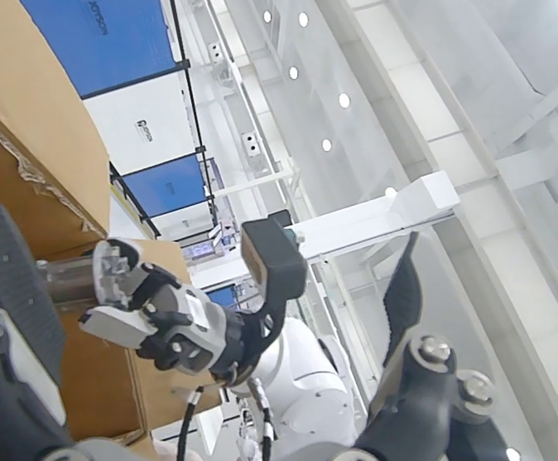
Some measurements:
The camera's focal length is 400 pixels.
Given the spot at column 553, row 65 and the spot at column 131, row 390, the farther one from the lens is the spot at column 553, row 65.
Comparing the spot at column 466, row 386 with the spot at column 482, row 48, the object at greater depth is the spot at column 482, row 48.
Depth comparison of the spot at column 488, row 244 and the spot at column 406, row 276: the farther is the spot at column 488, row 244.
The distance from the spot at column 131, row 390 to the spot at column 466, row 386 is 0.41 meters.
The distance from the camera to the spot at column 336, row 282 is 7.28 meters.
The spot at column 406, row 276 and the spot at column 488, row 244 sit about 5.32 meters from each other.
